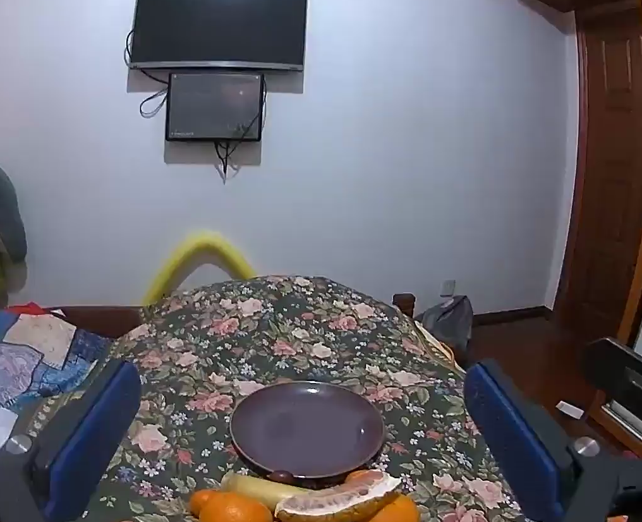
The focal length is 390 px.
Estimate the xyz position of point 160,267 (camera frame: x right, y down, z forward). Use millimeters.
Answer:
(-715, 29, 1630)

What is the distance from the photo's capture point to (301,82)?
1.576 meters

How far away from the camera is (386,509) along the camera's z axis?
29.9cm

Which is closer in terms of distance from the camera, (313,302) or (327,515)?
(327,515)

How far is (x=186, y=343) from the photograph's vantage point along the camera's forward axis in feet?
2.377

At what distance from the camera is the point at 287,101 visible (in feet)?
5.201

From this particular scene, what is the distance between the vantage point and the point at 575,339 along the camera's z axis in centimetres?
200.7

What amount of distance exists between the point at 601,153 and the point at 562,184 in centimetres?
37.5

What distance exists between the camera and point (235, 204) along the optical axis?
165.0 centimetres

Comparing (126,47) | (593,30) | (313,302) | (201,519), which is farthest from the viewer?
(593,30)

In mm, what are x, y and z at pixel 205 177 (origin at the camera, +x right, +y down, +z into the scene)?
(-491, -358, 1585)

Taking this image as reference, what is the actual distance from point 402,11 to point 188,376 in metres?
1.834

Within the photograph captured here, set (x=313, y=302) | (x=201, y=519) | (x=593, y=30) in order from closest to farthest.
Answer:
(x=201, y=519) → (x=313, y=302) → (x=593, y=30)

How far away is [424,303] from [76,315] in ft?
5.509

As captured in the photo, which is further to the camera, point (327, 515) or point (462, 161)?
point (462, 161)

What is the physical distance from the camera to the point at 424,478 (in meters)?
0.389

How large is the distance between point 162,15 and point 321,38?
0.709 meters

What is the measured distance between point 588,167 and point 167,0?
2.396 m

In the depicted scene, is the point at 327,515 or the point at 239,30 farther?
the point at 239,30

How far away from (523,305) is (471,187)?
3.081 feet

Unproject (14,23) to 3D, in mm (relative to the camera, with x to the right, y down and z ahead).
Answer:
(-1416, -1103, 1119)

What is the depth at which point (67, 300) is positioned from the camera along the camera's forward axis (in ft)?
5.066

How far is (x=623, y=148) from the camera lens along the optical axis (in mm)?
1598
